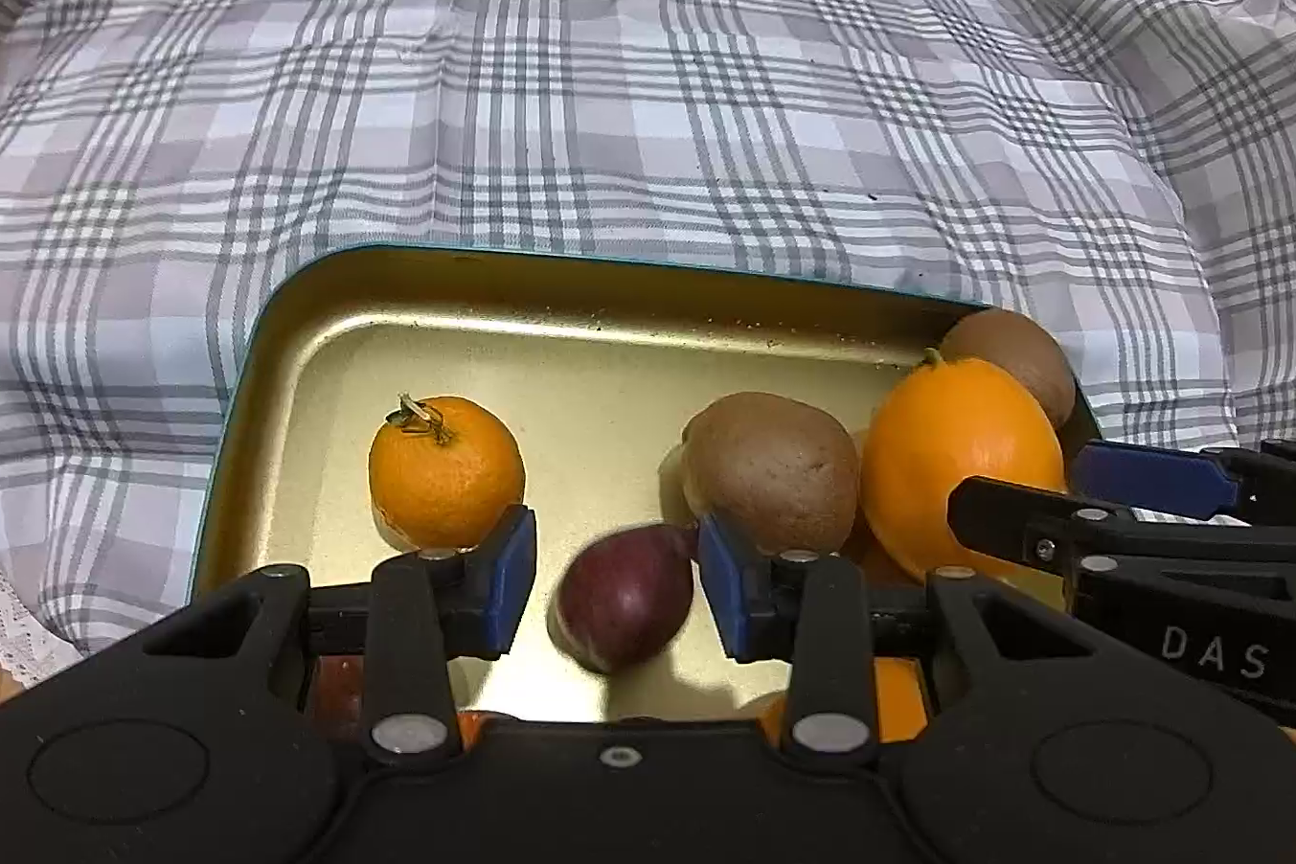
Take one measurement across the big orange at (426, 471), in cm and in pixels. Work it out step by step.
True size ≈ 4.3 cm
Edges: (369, 471), (524, 471)
Size in the image = 524 - 369 = 155 px
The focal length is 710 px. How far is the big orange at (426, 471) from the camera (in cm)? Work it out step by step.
Depth = focal length · true size / size in the image = 710 · 4.3 / 155 = 19.7 cm
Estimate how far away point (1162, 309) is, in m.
0.29
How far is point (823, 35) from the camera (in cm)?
36.9
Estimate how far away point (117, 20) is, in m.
0.32
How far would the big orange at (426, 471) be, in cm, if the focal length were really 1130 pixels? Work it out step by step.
Depth = focal length · true size / size in the image = 1130 · 4.3 / 155 = 31.3 cm
